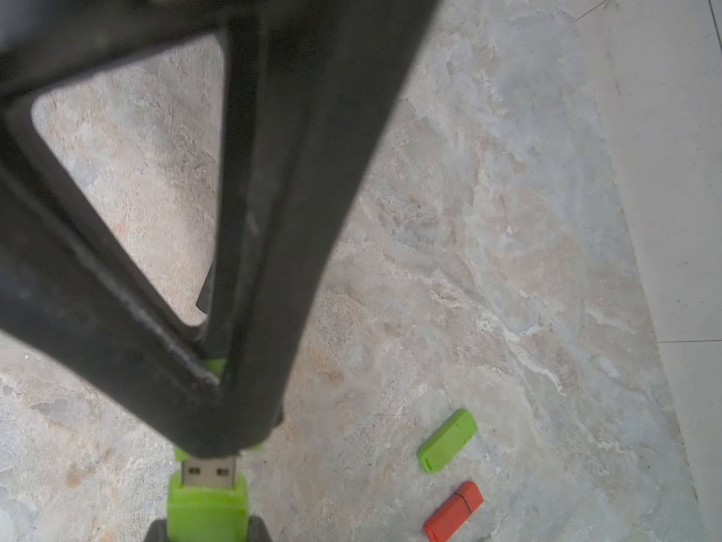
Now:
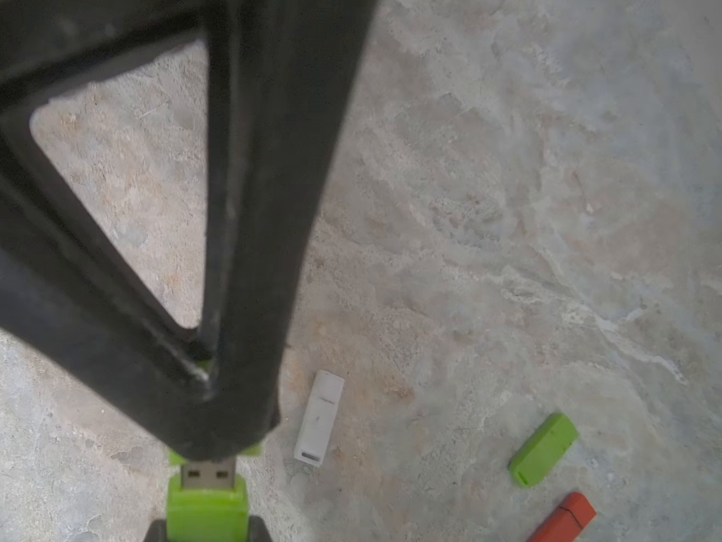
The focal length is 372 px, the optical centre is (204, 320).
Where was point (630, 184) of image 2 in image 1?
[543, 215]
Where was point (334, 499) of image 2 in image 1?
[258, 470]
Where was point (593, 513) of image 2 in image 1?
[481, 501]
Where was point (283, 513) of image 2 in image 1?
hidden
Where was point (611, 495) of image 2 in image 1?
[497, 486]
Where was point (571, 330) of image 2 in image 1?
[483, 336]
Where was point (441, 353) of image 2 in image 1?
[372, 341]
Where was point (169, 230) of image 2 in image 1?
[122, 176]
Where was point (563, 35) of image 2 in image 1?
[506, 69]
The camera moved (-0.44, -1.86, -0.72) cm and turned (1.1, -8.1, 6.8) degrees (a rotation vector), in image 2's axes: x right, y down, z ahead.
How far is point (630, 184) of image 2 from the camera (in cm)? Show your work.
In image 1: (543, 215)
Lens distortion: small, but non-square pixels can throw off triangulation
Depth ≈ 30.1 cm
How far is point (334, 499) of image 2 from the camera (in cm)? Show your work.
In image 1: (258, 470)
Lens distortion: small, but non-square pixels can throw off triangulation
Depth ≈ 24.3 cm
